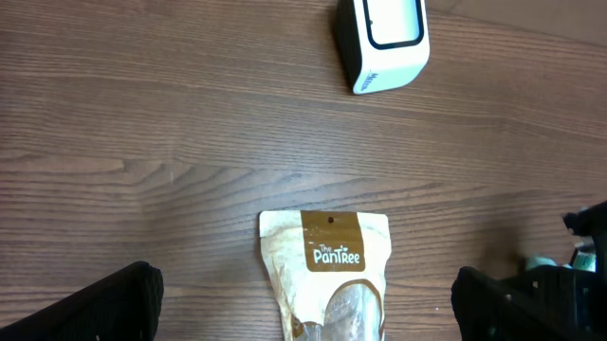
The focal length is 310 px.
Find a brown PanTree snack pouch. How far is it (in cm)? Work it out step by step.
Pixel: (325, 247)
Endpoints: (269, 275), (383, 275)
Apparent size = 383 - 269 = 114 px
Actual size: about 12.7 cm
Depth = focal length * actual size / apparent size = 310 * 12.7 / 114 = 34.5 cm
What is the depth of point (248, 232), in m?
0.329
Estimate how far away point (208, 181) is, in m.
0.329
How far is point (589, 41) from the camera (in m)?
0.522
